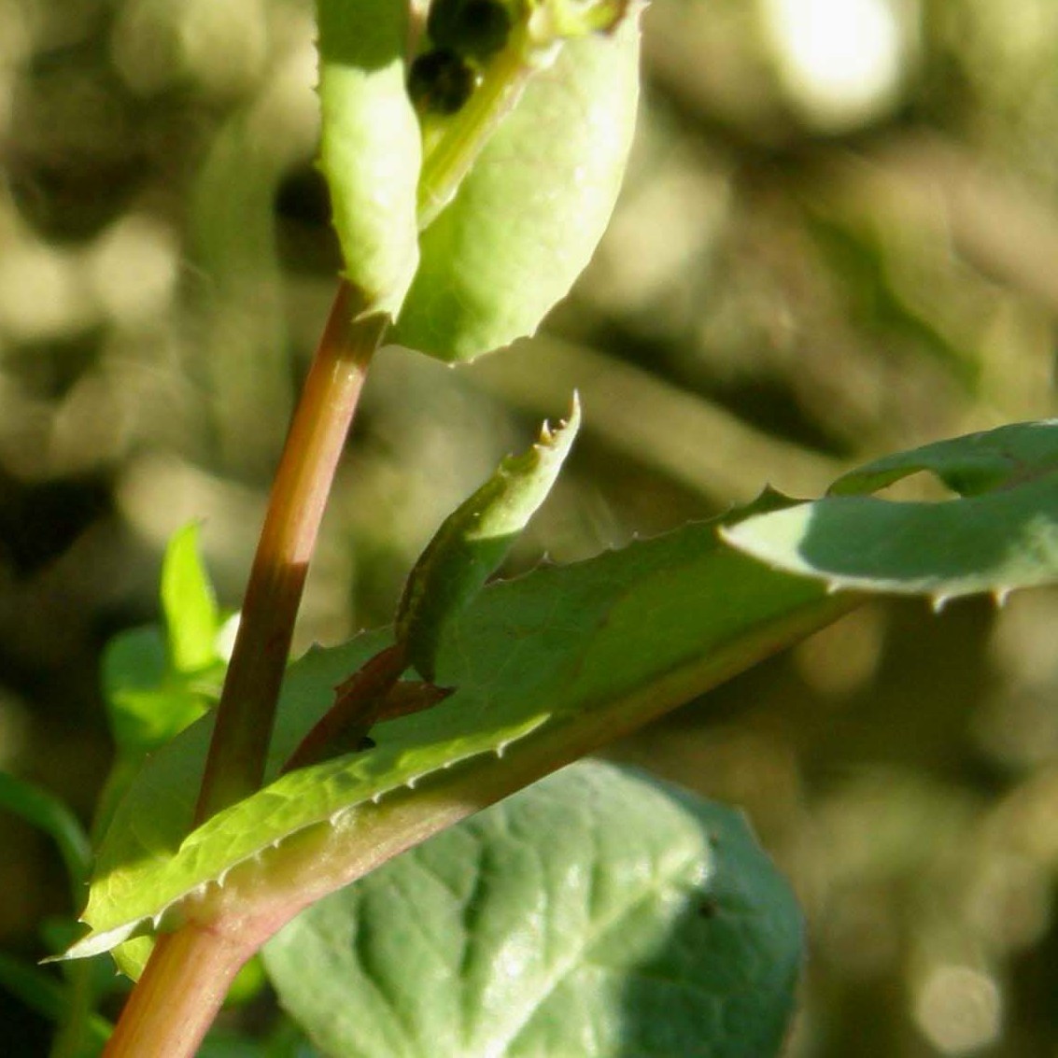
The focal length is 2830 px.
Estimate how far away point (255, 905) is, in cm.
19.7
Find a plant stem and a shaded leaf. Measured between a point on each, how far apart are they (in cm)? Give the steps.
Plant stem: pixel (285, 556), depth ≈ 19.6 cm
Shaded leaf: pixel (476, 544), depth ≈ 19.0 cm
Difference across the image ≈ 1.3 cm
Depth difference = 19.6 - 19.0 = 0.6 cm
Total distance = sqrt(difference across the image^2 + depth difference^2) = sqrt(1.3^2 + 0.6^2) = 1.4 cm
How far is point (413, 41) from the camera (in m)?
0.198
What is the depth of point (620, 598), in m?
0.197
